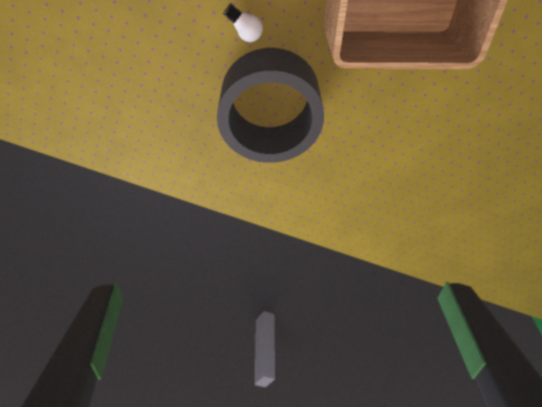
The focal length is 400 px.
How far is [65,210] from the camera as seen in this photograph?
1.69 meters

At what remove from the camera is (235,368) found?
2745mm

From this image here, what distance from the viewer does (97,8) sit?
32.9 centimetres

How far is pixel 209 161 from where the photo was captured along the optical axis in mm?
449

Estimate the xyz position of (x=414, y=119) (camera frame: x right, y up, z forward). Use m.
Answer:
(0.147, 0.087, 0.414)

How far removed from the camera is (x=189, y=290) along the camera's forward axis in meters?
2.11

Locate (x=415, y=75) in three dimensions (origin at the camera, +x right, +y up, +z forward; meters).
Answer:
(0.137, 0.122, 0.380)

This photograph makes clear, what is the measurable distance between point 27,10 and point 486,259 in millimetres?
620

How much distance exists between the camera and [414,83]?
1.264ft

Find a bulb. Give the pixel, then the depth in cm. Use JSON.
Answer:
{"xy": [244, 24], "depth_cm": 32.4}

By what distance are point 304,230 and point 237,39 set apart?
26.9 cm

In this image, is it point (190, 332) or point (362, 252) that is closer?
point (362, 252)

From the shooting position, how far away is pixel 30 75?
1.219 ft

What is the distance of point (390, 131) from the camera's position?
0.42m

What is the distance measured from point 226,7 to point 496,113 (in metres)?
0.29

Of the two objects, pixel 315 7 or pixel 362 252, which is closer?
pixel 315 7

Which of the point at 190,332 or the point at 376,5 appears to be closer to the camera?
the point at 376,5

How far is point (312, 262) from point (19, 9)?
5.663 ft
